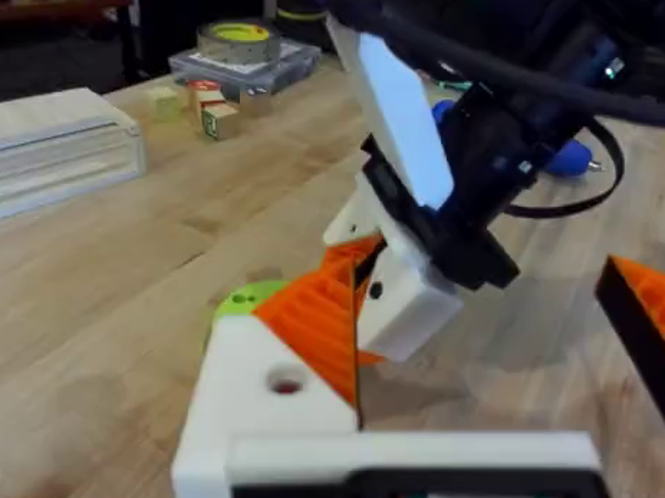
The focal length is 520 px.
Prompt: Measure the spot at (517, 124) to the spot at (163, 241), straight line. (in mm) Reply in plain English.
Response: The segment joining the spot at (517, 124) and the spot at (163, 241) has a length of 314 mm.

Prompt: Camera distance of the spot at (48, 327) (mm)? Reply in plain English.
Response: Relative to the camera, the spot at (48, 327) sits at a depth of 365 mm.

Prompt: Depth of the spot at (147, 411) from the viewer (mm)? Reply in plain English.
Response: The estimated depth of the spot at (147, 411) from the camera is 319 mm.

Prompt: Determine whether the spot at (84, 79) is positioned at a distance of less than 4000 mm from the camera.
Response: Yes.

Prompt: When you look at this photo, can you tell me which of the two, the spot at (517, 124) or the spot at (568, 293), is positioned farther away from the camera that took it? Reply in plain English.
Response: Depth comparison of the spot at (517, 124) and the spot at (568, 293): the farther is the spot at (568, 293).

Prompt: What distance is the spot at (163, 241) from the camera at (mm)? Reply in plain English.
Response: The camera's distance to the spot at (163, 241) comes out to 450 mm.

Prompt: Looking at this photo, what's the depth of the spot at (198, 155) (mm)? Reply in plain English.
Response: The distance between the lens and the spot at (198, 155) is 573 mm.

